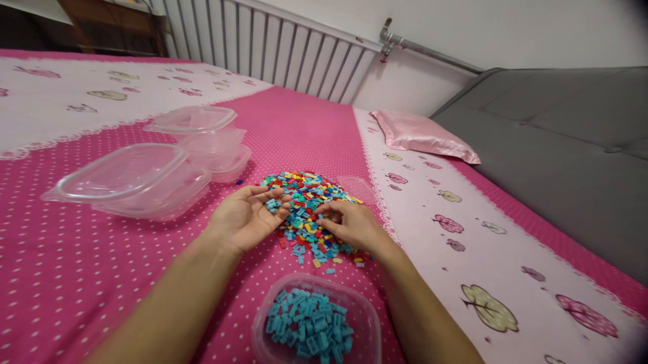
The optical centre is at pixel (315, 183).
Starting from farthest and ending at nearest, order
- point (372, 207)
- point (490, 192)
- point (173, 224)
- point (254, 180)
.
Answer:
1. point (490, 192)
2. point (372, 207)
3. point (254, 180)
4. point (173, 224)

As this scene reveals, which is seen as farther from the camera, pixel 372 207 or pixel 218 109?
pixel 372 207

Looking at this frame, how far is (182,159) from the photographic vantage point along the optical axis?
0.699 feet

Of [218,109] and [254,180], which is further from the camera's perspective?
[254,180]

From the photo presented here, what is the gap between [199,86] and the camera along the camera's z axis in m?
0.77

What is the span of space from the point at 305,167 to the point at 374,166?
0.921 ft

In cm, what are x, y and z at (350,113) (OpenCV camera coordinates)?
(25.6, -68.5, 117.2)

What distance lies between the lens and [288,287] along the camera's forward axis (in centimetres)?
21.1

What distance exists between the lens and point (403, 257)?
7.59 inches

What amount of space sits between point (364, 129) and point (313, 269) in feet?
3.25

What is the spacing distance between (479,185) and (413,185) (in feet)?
1.26

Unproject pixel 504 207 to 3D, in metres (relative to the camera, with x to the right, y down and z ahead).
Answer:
(0.676, 0.113, 0.570)

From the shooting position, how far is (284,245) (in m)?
0.26

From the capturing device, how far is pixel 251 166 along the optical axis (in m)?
0.39

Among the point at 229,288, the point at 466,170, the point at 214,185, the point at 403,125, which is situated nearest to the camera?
the point at 229,288

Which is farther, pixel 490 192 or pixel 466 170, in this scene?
pixel 466 170

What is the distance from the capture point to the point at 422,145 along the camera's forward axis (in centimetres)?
83.1

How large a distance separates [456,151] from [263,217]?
104.3cm

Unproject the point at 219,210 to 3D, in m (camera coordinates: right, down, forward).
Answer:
(-0.103, 0.038, 0.170)

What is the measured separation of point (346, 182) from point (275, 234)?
0.864 ft

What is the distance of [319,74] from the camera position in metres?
1.29

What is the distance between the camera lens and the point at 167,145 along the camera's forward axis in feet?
0.75

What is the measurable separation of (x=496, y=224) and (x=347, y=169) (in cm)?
49.2
